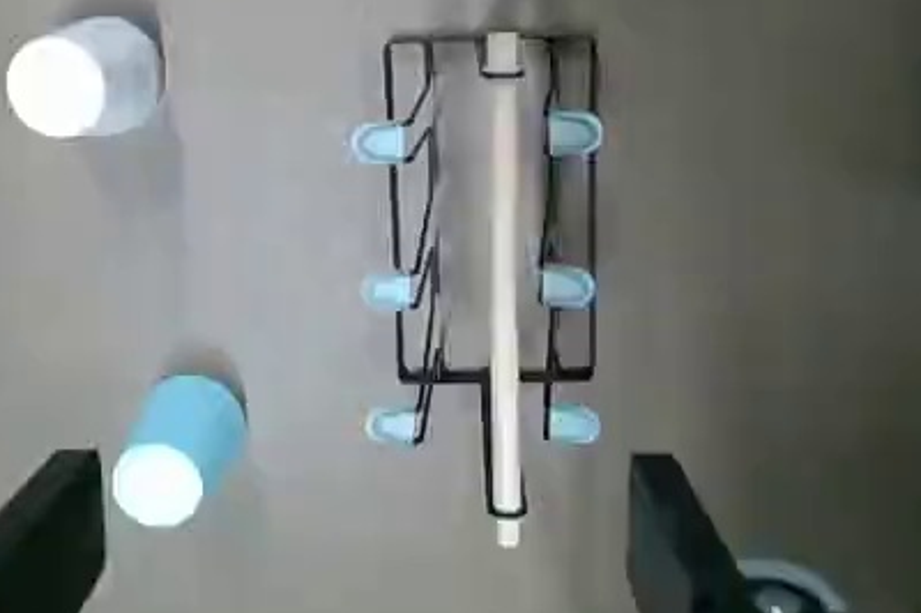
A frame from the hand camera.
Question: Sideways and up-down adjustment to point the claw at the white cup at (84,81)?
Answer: left: 18.4 cm; up: 5.9 cm

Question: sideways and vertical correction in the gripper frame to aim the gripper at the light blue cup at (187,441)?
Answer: left: 13.8 cm; down: 15.8 cm

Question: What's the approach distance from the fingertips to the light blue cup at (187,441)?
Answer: approximately 36.6 cm

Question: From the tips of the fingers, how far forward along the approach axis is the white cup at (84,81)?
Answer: approximately 34.7 cm

